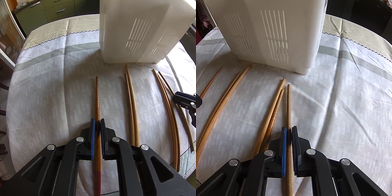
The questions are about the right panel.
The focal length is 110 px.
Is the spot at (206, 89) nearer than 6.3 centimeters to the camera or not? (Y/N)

N

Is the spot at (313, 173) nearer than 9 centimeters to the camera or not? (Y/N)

Y

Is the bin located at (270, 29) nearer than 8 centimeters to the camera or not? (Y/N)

N

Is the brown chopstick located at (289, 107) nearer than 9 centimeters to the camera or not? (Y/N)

N

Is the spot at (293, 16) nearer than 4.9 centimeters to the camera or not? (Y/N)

N

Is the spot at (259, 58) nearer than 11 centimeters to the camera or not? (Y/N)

N

